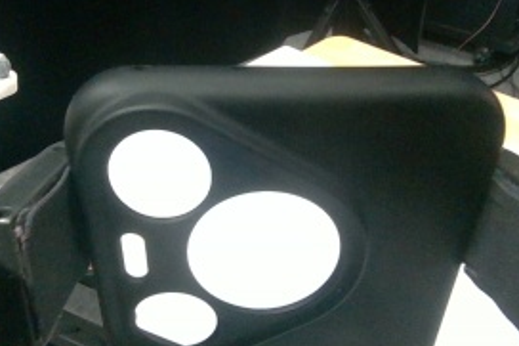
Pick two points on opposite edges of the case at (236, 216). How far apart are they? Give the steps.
Real span ≈ 7.2 cm
Edges: (86, 216), (476, 216)
Apparent span = 476 − 86 = 390 px
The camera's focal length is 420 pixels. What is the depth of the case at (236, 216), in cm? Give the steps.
Distance = focal length × real span ÷ apparent span = 420 × 7.2 ÷ 390 = 7.8 cm
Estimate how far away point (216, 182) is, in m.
0.073
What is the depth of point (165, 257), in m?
0.079
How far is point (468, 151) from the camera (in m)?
0.072
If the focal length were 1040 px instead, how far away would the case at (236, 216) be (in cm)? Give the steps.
Distance = focal length × real span ÷ apparent span = 1040 × 7.2 ÷ 390 = 19.2 cm
